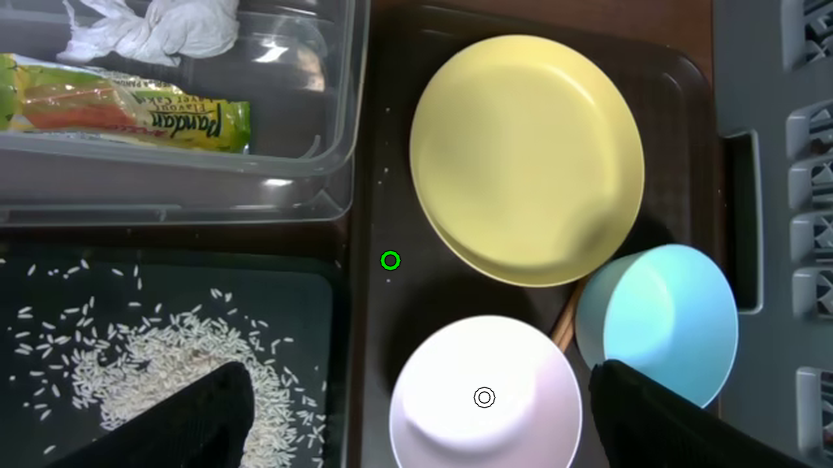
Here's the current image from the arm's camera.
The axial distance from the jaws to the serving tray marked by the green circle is 0.189 m.
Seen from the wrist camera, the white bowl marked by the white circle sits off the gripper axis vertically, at 0.164 m down.
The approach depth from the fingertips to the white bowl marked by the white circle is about 0.149 m.
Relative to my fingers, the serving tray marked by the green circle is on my left.
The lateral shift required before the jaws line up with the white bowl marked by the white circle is 0.047 m right.
